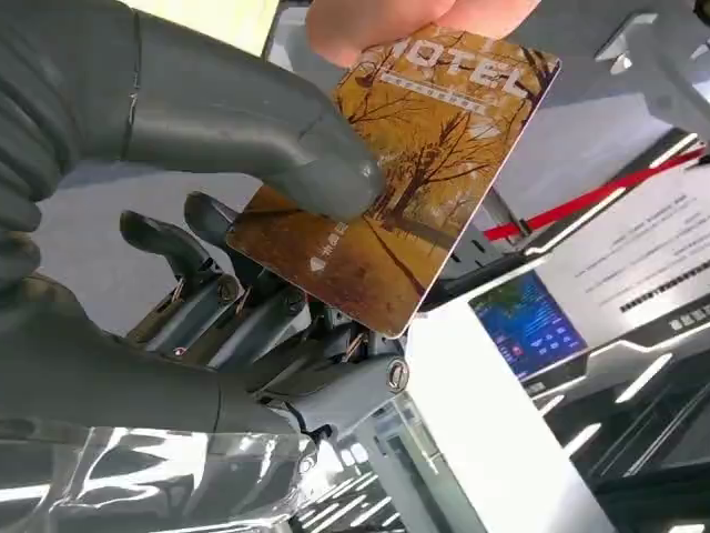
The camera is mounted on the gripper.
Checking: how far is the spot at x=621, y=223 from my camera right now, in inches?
About 239.8 inches from the camera.
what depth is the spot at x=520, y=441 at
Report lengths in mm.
Around 3231 millimetres.
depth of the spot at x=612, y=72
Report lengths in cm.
Depth: 328.0 centimetres.
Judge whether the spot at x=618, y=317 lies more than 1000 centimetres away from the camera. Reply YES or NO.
NO
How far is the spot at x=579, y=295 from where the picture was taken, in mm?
6262 millimetres or so.
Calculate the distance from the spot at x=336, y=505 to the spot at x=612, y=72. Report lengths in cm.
Looks like 369.0 centimetres.
